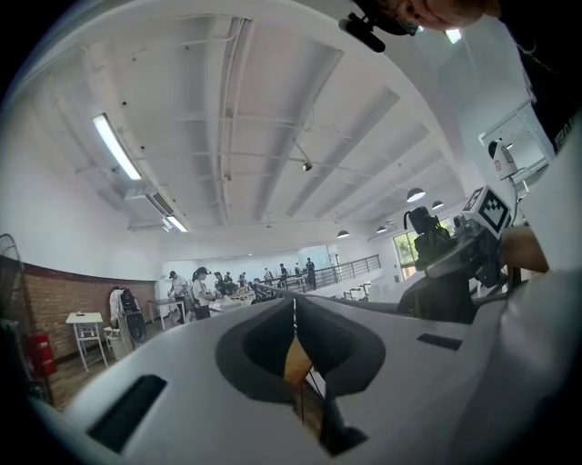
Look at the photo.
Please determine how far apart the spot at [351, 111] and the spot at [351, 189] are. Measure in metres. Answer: 2.77m
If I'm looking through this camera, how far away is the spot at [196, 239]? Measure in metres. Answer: 4.46m
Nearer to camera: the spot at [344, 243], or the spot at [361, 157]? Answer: The spot at [361, 157]
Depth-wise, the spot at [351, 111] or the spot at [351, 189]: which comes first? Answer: The spot at [351, 111]
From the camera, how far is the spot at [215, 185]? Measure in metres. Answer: 2.85m
